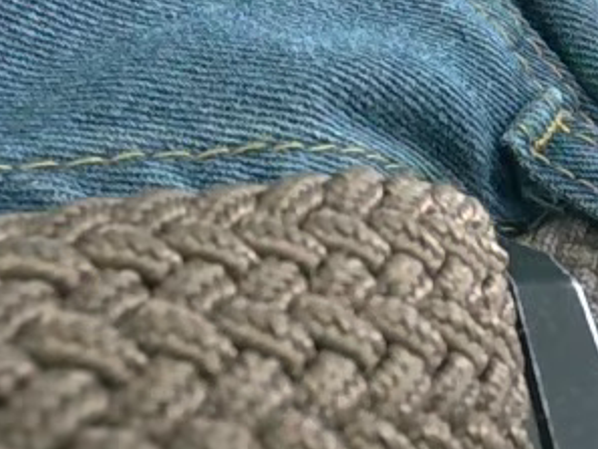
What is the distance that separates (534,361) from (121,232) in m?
0.034

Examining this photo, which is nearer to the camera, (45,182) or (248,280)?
(248,280)

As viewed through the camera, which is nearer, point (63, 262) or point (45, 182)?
point (63, 262)

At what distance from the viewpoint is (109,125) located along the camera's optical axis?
0.082 metres

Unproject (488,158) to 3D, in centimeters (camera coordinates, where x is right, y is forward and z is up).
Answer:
(2.2, 9.2, 0.8)

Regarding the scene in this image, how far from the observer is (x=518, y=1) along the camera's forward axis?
0.110 meters

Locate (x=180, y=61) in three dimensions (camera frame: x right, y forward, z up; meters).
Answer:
(-0.012, 0.086, 0.017)

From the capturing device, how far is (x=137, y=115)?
8.3cm

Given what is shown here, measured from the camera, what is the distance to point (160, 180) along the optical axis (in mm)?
80

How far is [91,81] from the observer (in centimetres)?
8.5

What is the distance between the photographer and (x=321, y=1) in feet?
0.329

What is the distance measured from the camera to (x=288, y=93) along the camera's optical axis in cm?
8.4

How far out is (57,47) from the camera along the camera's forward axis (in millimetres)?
93

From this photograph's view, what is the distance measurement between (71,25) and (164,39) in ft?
0.036

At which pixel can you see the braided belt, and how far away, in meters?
(137,423), 0.049 meters

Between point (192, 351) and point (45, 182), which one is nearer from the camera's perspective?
point (192, 351)
